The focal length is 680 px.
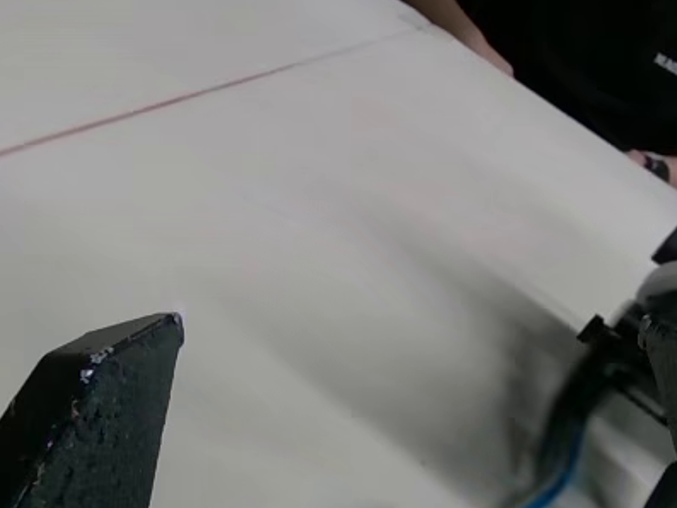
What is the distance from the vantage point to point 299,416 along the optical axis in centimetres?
23.3

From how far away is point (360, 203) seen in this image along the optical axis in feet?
1.204

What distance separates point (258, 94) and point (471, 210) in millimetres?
150

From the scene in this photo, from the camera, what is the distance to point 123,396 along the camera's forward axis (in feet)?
0.261

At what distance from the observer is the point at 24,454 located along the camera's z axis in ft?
0.206

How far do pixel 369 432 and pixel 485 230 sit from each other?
0.205 metres

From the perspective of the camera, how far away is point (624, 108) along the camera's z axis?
0.851 metres

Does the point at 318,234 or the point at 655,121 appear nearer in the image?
the point at 318,234

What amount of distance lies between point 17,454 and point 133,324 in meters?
0.032

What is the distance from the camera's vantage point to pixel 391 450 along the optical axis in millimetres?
240

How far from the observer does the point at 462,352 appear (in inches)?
12.01

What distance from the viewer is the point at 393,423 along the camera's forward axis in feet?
0.822

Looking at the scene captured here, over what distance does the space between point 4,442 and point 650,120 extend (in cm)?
92.0

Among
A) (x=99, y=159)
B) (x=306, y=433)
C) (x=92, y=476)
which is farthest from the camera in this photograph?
(x=99, y=159)

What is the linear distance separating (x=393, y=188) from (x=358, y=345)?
14.7 centimetres

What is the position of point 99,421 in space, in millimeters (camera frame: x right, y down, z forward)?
(-26, 18, 72)

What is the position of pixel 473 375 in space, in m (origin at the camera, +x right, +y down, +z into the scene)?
(0.059, 0.054, 0.295)

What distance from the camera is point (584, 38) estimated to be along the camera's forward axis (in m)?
0.836

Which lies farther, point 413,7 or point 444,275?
point 413,7

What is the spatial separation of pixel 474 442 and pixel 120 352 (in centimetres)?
21.0

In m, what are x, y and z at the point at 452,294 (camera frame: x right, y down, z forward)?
(0.057, 0.020, 0.339)

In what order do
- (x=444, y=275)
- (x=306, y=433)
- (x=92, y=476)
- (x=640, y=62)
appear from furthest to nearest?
(x=640, y=62)
(x=444, y=275)
(x=306, y=433)
(x=92, y=476)

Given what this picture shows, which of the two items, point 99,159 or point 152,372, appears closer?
point 152,372
